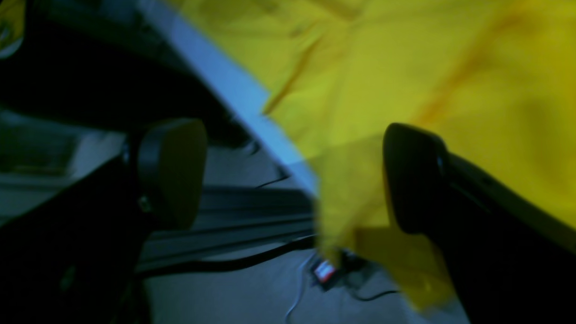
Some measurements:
**Question:** How far off is the surface at [338, 22] from the surface at [486, 116]? Roughly is fine.
**Answer:** 130 mm.

**Question:** distance camera the surface at [313, 135]
Roughly is fine.
**Answer:** 213 mm.

**Question:** So which is further, the surface at [486, 116] or the surface at [201, 236]?
**Answer:** The surface at [201, 236].

